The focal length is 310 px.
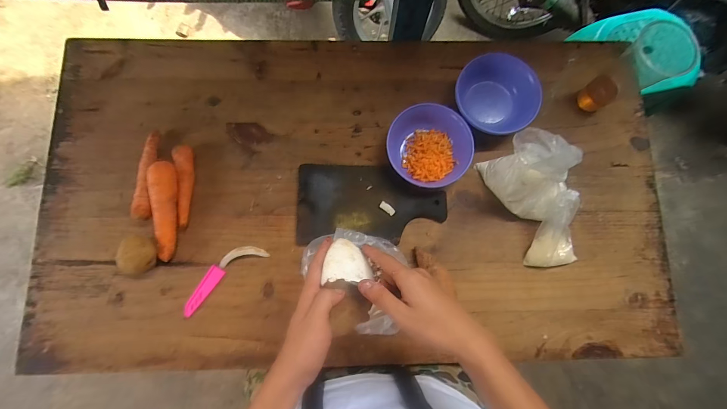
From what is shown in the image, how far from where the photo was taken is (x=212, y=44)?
63.5 centimetres

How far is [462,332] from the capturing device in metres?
0.312

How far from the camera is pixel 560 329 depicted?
0.560m

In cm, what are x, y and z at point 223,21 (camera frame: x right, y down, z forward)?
(-78.5, -103.0, 176.6)

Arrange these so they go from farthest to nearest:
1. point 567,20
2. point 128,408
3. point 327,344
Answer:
1. point 567,20
2. point 128,408
3. point 327,344

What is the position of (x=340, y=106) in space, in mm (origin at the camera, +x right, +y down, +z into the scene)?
(-44, -191, 612)

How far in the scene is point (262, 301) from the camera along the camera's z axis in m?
0.535

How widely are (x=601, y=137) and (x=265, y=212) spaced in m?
0.686

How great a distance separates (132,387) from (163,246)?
1.248 metres

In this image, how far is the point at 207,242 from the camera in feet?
1.800

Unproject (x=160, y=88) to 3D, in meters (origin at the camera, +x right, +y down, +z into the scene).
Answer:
(-0.390, -0.224, 0.604)

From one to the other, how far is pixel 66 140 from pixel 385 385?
2.340ft

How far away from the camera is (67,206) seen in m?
0.554

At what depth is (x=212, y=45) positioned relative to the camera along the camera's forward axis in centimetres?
63.5

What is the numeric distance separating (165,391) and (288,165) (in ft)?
4.470

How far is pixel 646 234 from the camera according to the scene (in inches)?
24.06

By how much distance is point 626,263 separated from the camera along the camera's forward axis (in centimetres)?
59.2

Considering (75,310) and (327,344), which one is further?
(75,310)

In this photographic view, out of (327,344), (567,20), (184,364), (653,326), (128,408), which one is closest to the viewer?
(327,344)

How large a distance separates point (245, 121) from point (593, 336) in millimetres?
747

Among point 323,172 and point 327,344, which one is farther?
point 323,172

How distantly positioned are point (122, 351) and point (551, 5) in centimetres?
192.9

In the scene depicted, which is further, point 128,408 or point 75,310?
point 128,408
